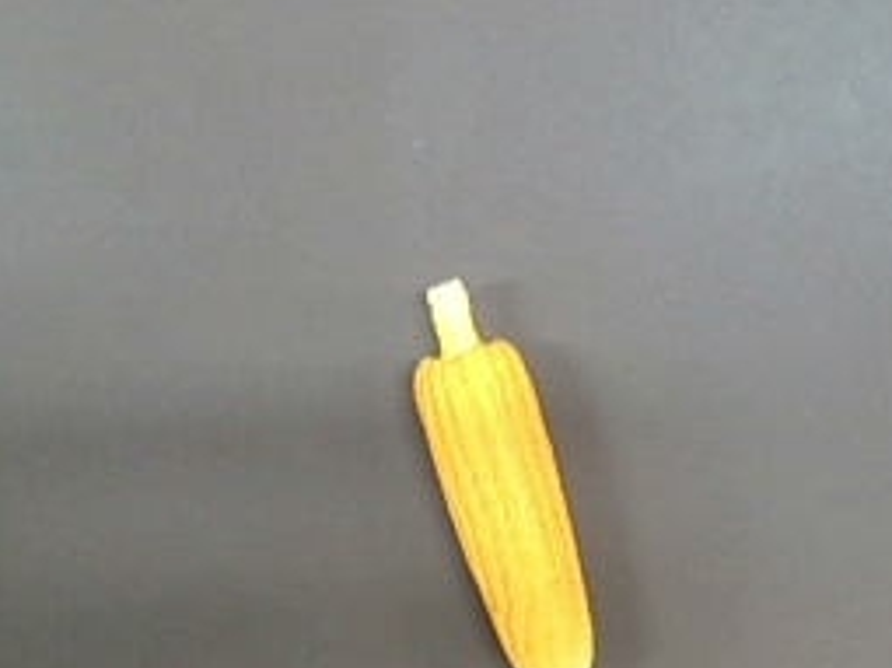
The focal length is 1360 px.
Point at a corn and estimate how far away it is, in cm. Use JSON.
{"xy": [494, 470], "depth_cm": 58.0}
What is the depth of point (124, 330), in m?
0.620
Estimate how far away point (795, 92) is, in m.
0.587
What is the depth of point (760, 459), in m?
0.614
